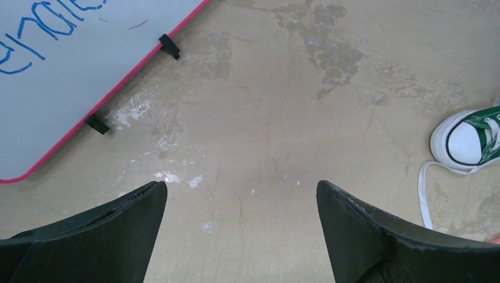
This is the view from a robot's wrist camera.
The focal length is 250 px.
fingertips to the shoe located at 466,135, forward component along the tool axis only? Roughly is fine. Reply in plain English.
The axial distance from the jaws to the shoe located at 466,135 is 192 millimetres.
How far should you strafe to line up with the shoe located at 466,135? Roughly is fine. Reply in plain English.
The side-to-side move that centers the gripper on the shoe located at 466,135 is 340 millimetres to the right.
